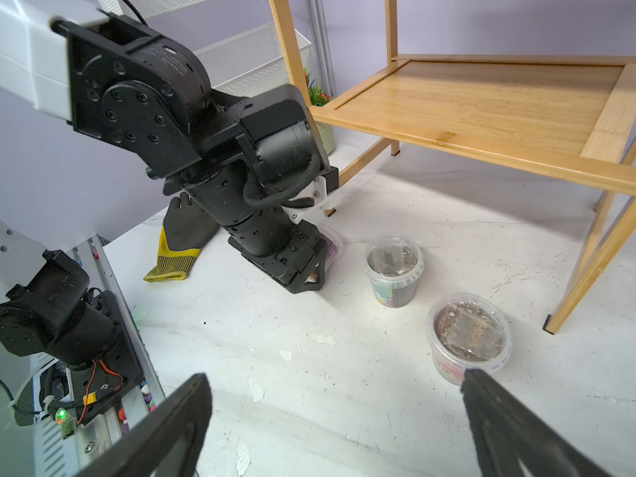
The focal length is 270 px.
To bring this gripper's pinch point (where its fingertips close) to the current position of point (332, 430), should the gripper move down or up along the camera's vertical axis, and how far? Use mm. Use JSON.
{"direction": "down", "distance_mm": 128}

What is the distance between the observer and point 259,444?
0.28 meters

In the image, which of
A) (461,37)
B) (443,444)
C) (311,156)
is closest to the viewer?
(311,156)

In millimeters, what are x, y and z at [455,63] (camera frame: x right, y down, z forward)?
(200, -237, 371)

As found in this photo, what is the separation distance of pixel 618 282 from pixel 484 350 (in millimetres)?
218

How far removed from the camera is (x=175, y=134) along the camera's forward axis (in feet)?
0.58

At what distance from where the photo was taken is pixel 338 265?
1.323ft

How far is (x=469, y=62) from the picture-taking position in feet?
1.19

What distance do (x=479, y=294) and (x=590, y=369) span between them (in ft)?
0.37

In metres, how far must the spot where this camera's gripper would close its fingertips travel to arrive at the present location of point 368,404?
0.21

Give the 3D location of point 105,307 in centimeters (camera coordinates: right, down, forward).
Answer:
(-33.0, 10.0, 44.1)

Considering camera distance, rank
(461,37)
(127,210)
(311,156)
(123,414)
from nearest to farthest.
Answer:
1. (311,156)
2. (123,414)
3. (461,37)
4. (127,210)

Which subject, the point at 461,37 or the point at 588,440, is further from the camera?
the point at 461,37

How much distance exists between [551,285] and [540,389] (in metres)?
0.12

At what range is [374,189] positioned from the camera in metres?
0.50

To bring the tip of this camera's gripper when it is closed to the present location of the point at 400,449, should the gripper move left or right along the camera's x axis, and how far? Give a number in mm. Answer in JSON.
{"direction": "right", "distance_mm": 70}

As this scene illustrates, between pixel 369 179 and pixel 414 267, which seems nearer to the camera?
pixel 414 267

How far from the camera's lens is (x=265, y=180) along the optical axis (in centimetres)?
21.4

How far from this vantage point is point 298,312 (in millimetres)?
366

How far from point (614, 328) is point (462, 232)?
184 millimetres

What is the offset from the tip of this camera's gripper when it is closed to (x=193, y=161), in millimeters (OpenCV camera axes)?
(-93, -98, 95)

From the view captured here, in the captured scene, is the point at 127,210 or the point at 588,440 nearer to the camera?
the point at 588,440

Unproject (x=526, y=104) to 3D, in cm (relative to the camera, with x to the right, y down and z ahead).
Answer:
(21.4, -12.8, 25.7)

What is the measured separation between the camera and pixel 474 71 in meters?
0.34

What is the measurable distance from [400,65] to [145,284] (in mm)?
537

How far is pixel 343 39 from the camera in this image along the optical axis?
736 mm

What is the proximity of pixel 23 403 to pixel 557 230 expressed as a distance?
745 mm
